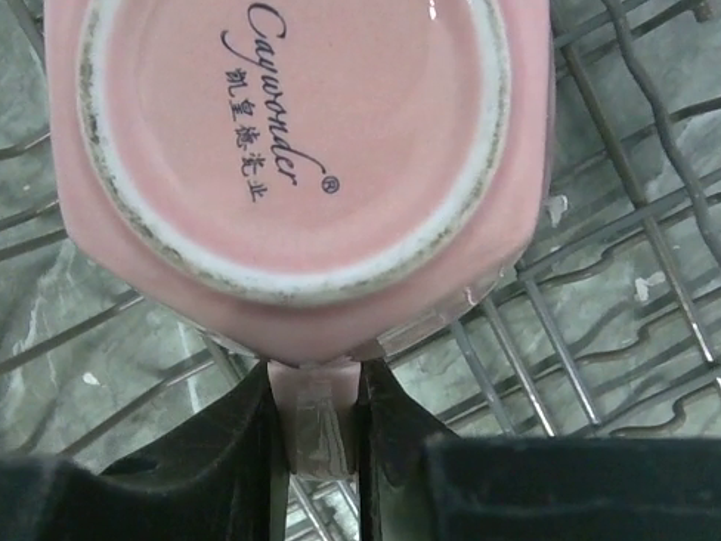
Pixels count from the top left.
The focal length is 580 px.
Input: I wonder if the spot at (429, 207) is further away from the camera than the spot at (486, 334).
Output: no
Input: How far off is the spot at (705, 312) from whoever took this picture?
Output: 19.7 cm or so.
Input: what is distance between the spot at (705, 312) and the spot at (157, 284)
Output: Approximately 18.3 cm.
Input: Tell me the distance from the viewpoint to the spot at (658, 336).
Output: Close to 19.8 cm.
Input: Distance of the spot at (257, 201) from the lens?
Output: Roughly 8.8 cm from the viewpoint.
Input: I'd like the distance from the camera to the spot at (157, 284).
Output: Close to 9.1 cm.
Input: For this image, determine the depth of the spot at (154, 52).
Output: Around 8.7 cm.
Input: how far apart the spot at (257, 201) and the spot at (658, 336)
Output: They're about 16.4 cm apart.
